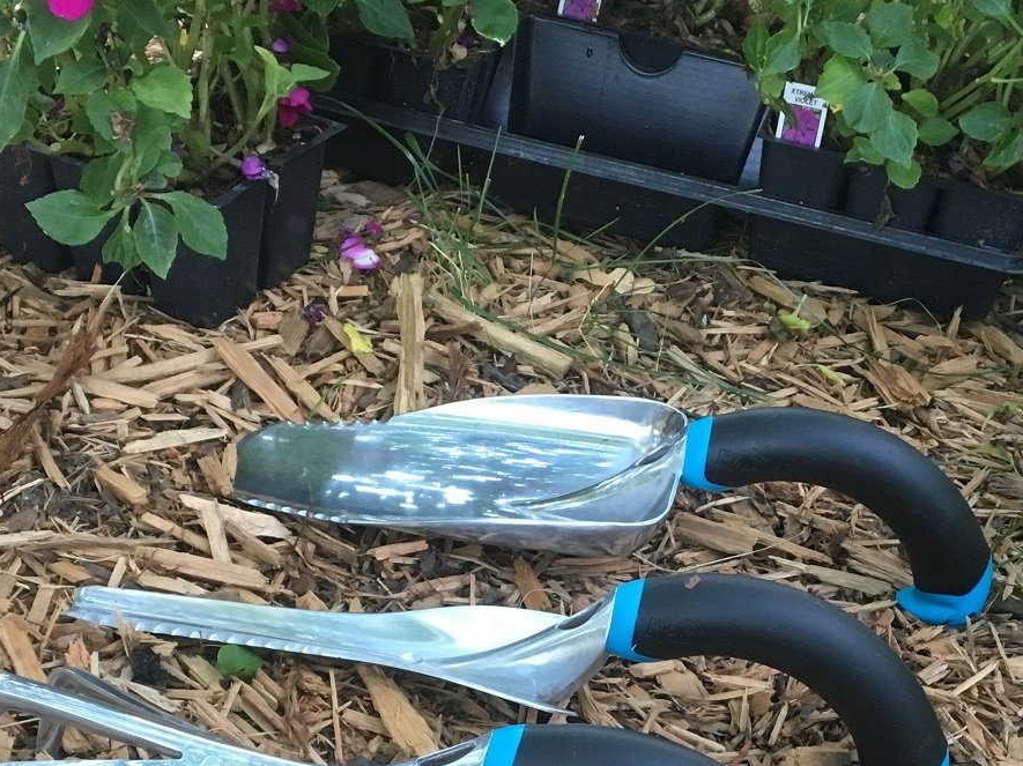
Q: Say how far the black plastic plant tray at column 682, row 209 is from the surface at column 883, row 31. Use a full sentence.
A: The distance from the black plastic plant tray at column 682, row 209 to the surface at column 883, row 31 is 15.5 centimetres.
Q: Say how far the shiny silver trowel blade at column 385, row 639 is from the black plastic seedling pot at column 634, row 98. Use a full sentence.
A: The distance from the shiny silver trowel blade at column 385, row 639 to the black plastic seedling pot at column 634, row 98 is 39.2 centimetres.
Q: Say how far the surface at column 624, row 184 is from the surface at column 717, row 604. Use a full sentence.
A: The distance from the surface at column 624, row 184 to the surface at column 717, row 604 is 37.5 centimetres.
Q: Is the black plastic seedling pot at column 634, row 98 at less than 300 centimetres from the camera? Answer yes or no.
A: Yes.
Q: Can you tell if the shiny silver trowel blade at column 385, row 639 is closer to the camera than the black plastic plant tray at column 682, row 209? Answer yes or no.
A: Yes.
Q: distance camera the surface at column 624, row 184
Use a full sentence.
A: Looking through the camera, the surface at column 624, row 184 is about 113.2 centimetres away.
